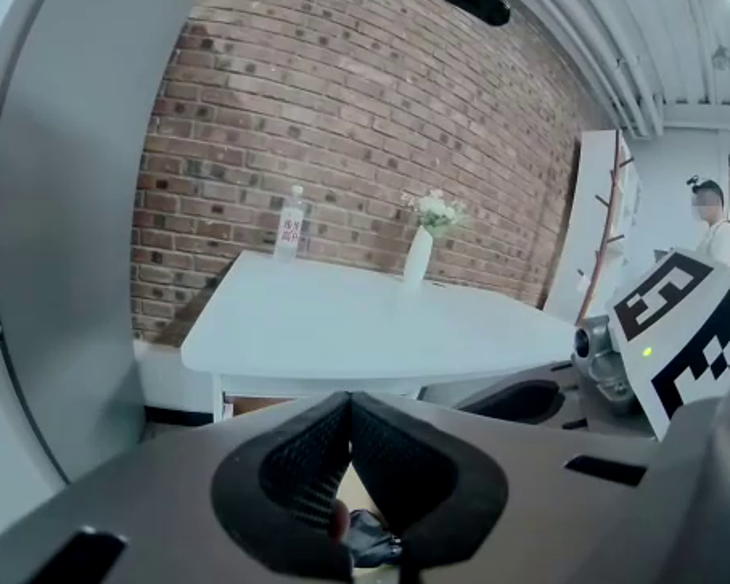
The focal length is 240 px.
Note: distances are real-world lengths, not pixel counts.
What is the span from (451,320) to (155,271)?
0.863 metres

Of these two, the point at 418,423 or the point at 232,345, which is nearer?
the point at 418,423

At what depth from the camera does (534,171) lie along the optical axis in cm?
109.6

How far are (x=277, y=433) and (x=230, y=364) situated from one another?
17.9cm

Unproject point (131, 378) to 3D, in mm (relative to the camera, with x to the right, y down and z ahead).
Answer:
(-747, 300, 569)

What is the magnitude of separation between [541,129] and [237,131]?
1500 mm

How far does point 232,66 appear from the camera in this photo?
488mm

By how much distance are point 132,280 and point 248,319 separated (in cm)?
64.5

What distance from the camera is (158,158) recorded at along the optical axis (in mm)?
502

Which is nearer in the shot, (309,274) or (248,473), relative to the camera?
(248,473)

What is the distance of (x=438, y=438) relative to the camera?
6.8 centimetres

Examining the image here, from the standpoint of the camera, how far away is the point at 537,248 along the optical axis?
51.00 inches

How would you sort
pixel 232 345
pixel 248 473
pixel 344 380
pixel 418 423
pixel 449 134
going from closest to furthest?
pixel 248 473
pixel 418 423
pixel 232 345
pixel 344 380
pixel 449 134

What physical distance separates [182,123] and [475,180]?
1.110m

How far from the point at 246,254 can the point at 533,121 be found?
4.999ft

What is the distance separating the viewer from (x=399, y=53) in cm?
65.4

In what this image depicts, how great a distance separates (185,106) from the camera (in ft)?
1.580

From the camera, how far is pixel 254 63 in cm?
51.0

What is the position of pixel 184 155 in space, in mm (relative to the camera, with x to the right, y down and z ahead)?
(-522, -395, 532)

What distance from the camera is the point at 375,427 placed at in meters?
0.086

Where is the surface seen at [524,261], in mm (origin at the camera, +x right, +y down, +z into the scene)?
(925, -164, 1276)

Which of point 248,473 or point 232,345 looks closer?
point 248,473

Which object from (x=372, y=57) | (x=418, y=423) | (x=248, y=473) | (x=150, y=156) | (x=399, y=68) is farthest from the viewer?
(x=399, y=68)
